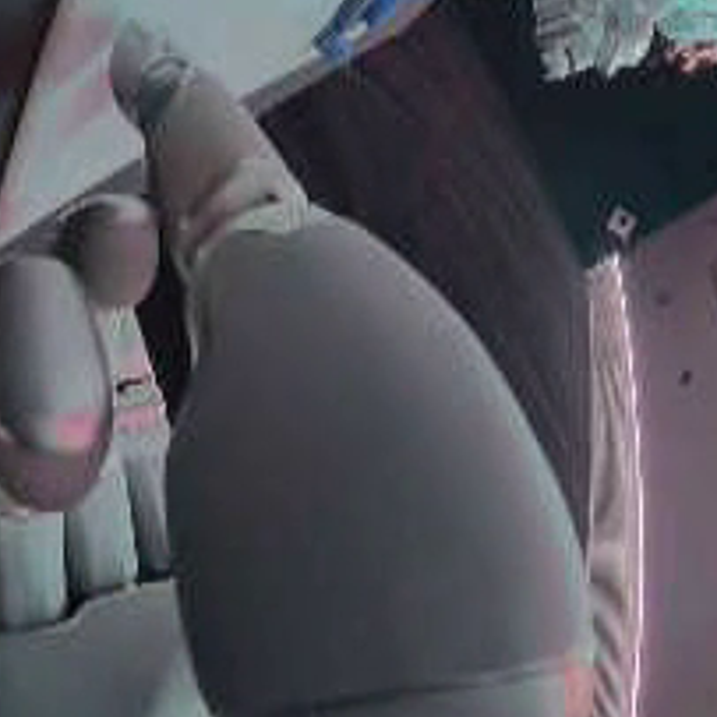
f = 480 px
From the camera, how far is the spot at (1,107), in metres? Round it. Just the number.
0.09

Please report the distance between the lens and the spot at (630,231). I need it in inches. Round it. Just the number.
115

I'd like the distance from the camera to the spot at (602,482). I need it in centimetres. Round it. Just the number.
189

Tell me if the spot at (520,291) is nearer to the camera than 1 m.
No.

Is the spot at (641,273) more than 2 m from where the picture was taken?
Yes.

